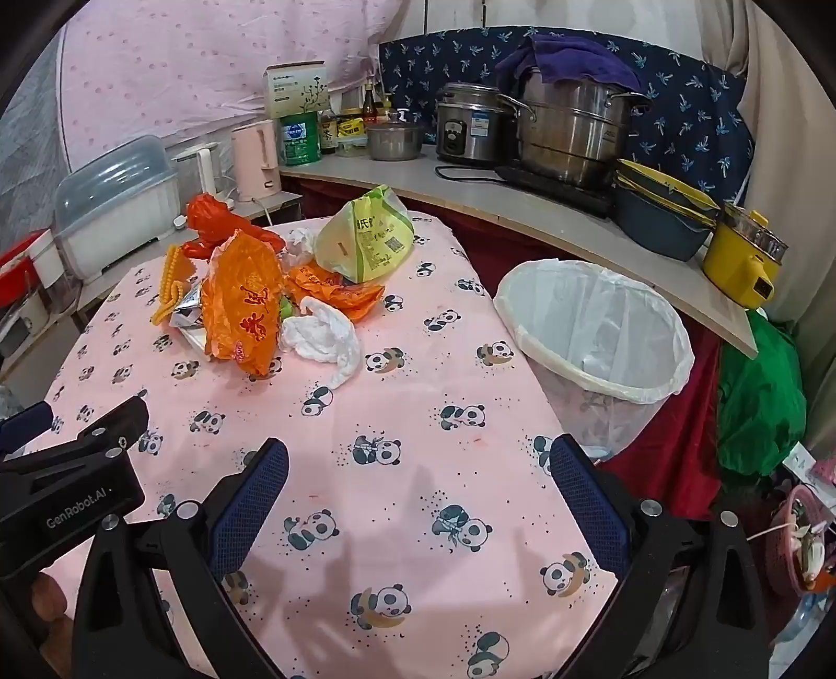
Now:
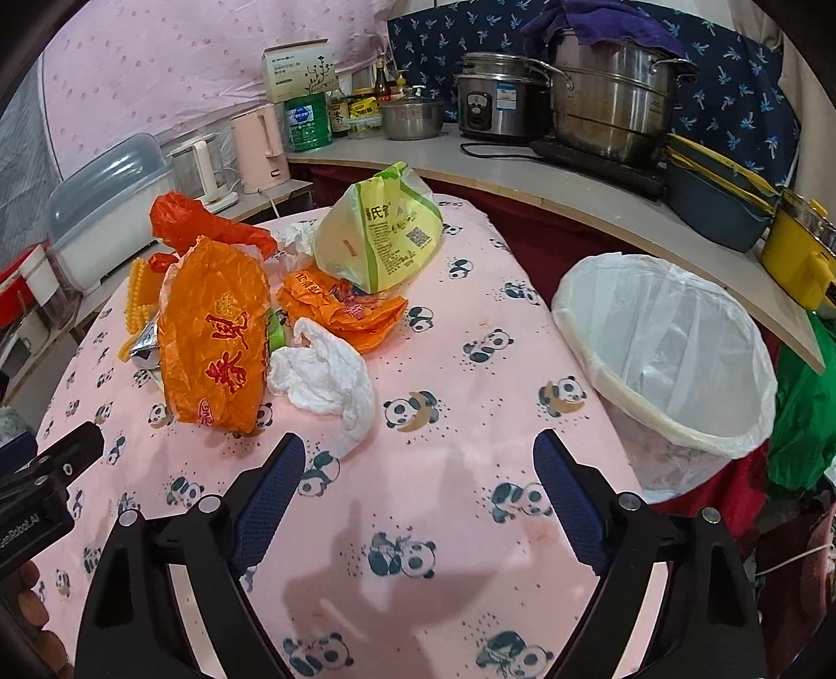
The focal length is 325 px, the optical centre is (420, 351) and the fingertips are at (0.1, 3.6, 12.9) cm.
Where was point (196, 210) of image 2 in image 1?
[225, 210]
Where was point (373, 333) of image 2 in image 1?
[358, 310]
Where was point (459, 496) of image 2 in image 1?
[417, 413]
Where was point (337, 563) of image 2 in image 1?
[330, 459]
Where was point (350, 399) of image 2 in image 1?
[342, 346]
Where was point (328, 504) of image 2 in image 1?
[323, 419]
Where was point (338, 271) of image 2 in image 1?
[332, 266]
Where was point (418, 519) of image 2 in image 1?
[389, 427]
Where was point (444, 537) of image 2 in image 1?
[407, 438]
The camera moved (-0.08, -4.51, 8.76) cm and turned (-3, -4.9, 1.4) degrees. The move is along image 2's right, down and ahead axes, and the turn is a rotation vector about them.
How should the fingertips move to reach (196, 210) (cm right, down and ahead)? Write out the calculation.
In image 1: (225, 210)
Lens distortion: too large to triangulate
Estimated depth ≈ 21.3 cm
Right of the camera ≈ -19.5 cm
Down from the camera ≈ -12.3 cm
Offset = (right, down, depth) - fingertips = (-19.5, -12.3, 21.3) - (0.1, 3.6, 12.9) = (-19.6, -15.9, 8.4) cm
Would the fingertips close on that exact spot? no
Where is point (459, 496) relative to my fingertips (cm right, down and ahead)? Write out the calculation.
In image 1: (417, 413)
Lens distortion: too large to triangulate
Estimated depth ≈ 16.6 cm
Right of the camera ≈ 2.1 cm
Down from the camera ≈ 8.1 cm
Offset = (right, down, depth) - fingertips = (2.1, 8.1, 16.6) - (0.1, 3.6, 12.9) = (2.0, 4.5, 3.7) cm
Would the fingertips close on that exact spot? no
